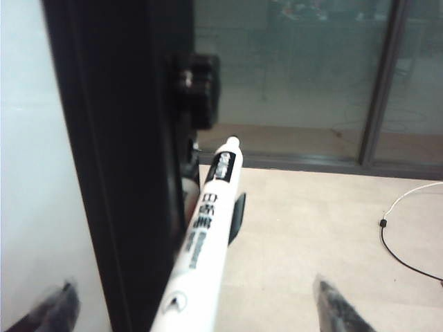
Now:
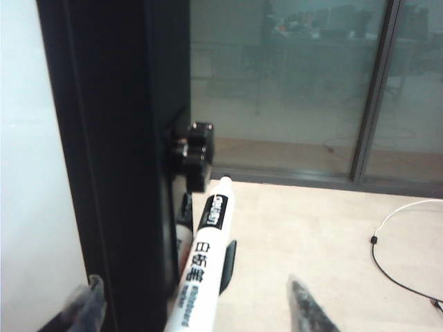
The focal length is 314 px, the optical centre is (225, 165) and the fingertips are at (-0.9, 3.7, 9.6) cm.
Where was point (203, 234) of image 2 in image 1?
[211, 187]
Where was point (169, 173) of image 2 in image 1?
[172, 113]
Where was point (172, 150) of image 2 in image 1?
[173, 83]
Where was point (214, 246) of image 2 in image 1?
[223, 197]
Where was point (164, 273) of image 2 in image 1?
[170, 222]
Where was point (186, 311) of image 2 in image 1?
[193, 255]
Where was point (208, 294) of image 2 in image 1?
[216, 241]
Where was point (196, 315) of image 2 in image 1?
[204, 259]
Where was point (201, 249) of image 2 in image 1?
[209, 199]
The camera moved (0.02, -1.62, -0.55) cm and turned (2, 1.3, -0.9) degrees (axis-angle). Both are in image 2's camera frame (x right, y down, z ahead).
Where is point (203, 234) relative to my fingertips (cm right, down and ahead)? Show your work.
Same point in image 1: (211, 187)
Lens distortion: small
Without the rotation = (211, 187) rotated by (-2, -1.3, 0.9) degrees = (203, 198)
Disparity in y = 198 - 234 = -36 px
Pixels from centre = 198 - 165 = 33 px
Depth = (focal length × move down - pixels from centre × move ahead) / disparity = (314 × (-1.62) - 33 × (-0.55)) / (-36) = (-508.68 - (-18.15)) / (-36) = -490.53 / (-36) = 13.6 cm
Right of the camera = (x - centre x) × depth / focal length = (203 - 225) × 13.6 / 314 = -1.0 cm
Down from the camera = (y - centre y) × depth / focal length = (234 - 165) × 13.6 / 314 = 3.0 cm
From the fingertips = (right, down, depth) - fingertips = (-1.0, 3.0, 13.6) - (-0.9, 3.7, 9.6) = (-0.1, -0.7, 4.0) cm
Between the fingers? no
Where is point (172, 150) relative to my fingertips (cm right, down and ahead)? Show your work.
Same point in image 1: (173, 83)
Lens distortion: small
Without the rotation = (173, 83) rotated by (-2, -1.3, 0.9) degrees = (167, 93)
Disparity in y = 93 - 150 = -57 px
Pixels from centre = 93 - 165 = -72 px
Depth = (focal length × move down - pixels from centre × move ahead) / disparity = (314 × (-1.62) - (-72) × (-0.55)) / (-57) = (-508.68 - 39.6) / (-57) = -548.28 / (-57) = 9.6 cm
Right of the camera = (x - centre x) × depth / focal length = (172 - 225) × 9.6 / 314 = -1.6 cm
Down from the camera = (y - centre y) × depth / focal length = (150 - 165) × 9.6 / 314 = -0.5 cm
From the fingertips = (right, down, depth) - fingertips = (-1.6, -0.5, 9.6) - (-0.9, 3.7, 9.6) = (-0.7, -4.2, 0.0) cm
Between the fingers? no
